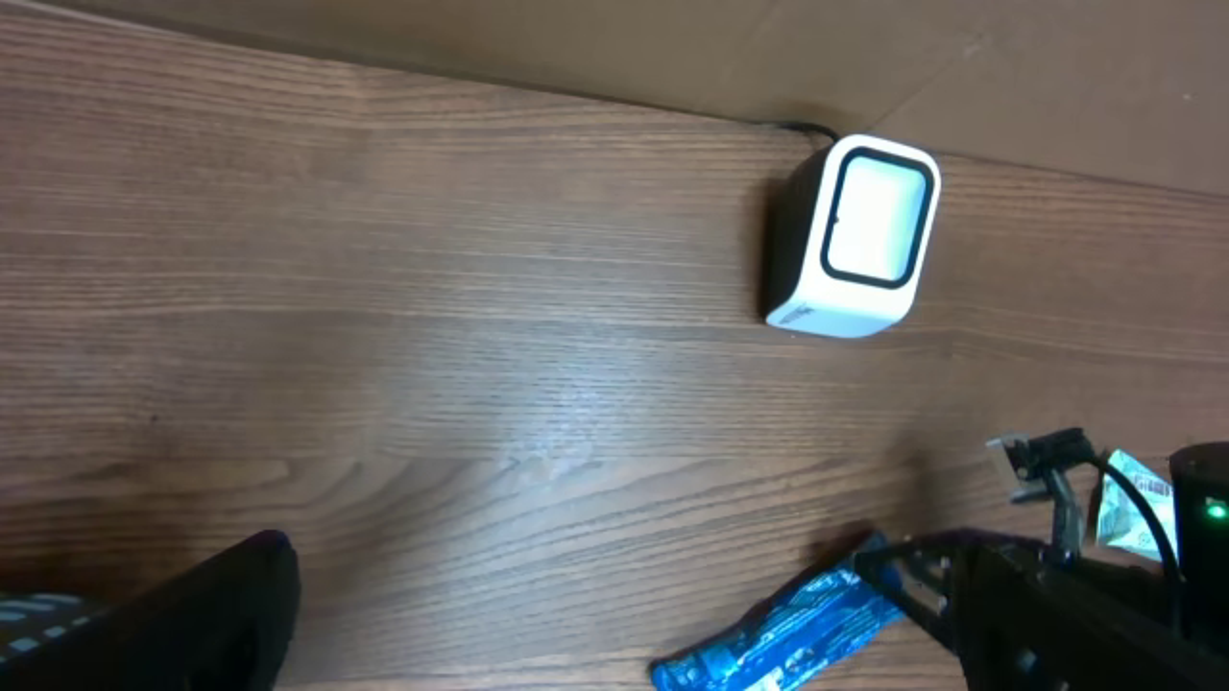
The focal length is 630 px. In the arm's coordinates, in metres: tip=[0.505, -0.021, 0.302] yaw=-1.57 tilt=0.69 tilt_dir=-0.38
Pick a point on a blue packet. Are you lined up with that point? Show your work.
Blue packet: pixel (813, 624)
Where the gripper would land if lowered vertically: (466, 484)
Error right in the image ≈ 0.230 m
Error up in the image ≈ -0.091 m
Image right, in the arm's axes = (cos(yaw), sin(yaw)) = (cos(-1.57), sin(-1.57)) = (0.001, -1.000)
Image up, in the arm's axes = (-sin(yaw), cos(yaw)) = (1.000, 0.001)
Move = error right × image right + error up × image up = 0.230 × (0.001, -1.000) + (-0.091) × (1.000, 0.001) = (-0.091, -0.230) m
New position = tip + move = (0.505, -0.021) + (-0.091, -0.230) = (0.414, -0.251) m
Distance to move = √((-0.091)² + (-0.230)²) = 0.247 m
Lined up (within 0.02 m)? 0.247 ≥ 0.02, so no
